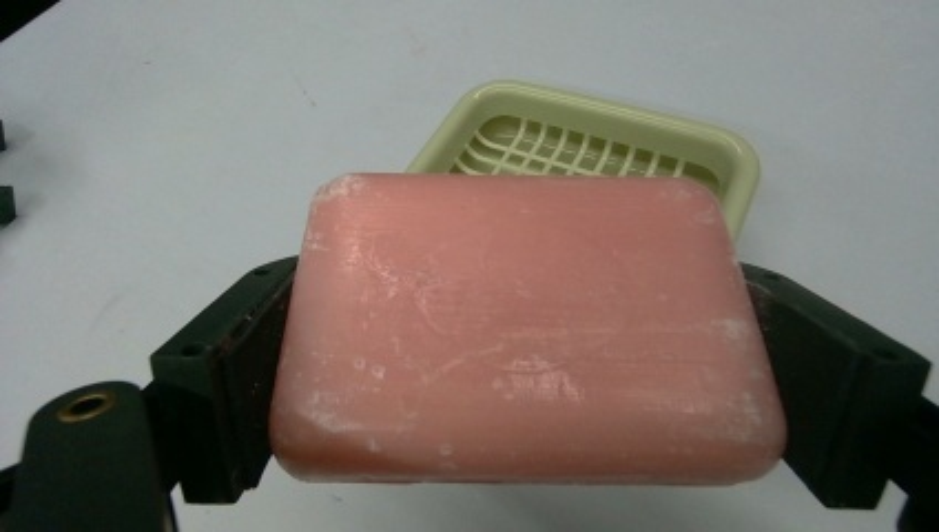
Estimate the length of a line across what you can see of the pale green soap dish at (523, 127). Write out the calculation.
Physical span ≈ 12.1 cm
Edge pixels: (444, 123), (757, 184)
Apparent span = √((757 − 444)² + (184 − 123)²) = 319 px
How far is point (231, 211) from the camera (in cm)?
24.9
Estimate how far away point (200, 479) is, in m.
0.07
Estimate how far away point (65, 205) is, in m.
0.28
